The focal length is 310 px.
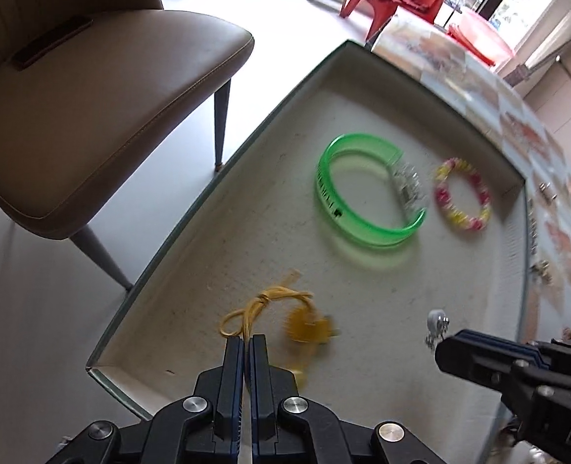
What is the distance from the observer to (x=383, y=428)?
0.212ft

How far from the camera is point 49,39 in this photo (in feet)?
1.154

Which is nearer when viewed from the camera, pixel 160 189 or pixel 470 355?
pixel 470 355

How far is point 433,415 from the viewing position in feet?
0.486

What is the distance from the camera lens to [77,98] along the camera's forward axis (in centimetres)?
31.7

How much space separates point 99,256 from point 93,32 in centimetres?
41.5

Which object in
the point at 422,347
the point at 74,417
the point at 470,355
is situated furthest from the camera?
the point at 74,417

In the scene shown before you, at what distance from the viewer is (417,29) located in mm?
370

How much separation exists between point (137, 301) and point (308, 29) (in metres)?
1.623

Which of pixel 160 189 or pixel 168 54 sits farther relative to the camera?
pixel 160 189

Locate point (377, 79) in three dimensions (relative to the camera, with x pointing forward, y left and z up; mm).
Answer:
(236, -83, 134)

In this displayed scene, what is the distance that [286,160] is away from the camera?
7.41 inches

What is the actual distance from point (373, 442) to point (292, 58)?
1.363m

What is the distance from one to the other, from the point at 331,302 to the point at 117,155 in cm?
29.4

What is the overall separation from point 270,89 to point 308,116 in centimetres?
95.1

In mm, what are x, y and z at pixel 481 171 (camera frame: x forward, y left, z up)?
(245, -187, 62)

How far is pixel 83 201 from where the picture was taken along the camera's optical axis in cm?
28.8

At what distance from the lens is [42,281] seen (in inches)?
23.46

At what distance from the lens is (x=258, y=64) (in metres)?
1.094

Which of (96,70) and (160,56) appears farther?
(160,56)

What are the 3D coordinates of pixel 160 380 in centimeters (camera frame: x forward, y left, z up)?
(12.2, 5.8, -6.9)

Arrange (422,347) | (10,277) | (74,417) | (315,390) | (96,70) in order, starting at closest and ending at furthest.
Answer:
(315,390), (422,347), (96,70), (74,417), (10,277)

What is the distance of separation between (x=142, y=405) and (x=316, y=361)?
8.6 cm
